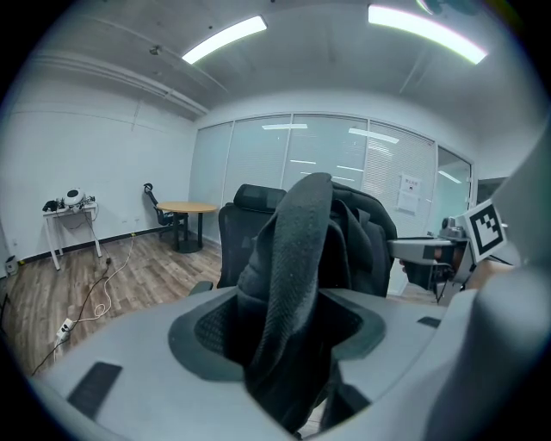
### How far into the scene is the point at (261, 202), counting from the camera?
Somewhere near 2.6 ft.

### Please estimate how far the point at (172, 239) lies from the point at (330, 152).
Around 9.7 ft.

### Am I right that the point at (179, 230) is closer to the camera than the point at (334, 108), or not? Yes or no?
no

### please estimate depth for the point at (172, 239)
It's 6.7 ft away.

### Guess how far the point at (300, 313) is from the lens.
Around 0.2 ft.

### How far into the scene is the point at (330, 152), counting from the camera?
4.8 ft, roughly.

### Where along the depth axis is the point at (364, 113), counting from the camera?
Depth: 4.0 ft.

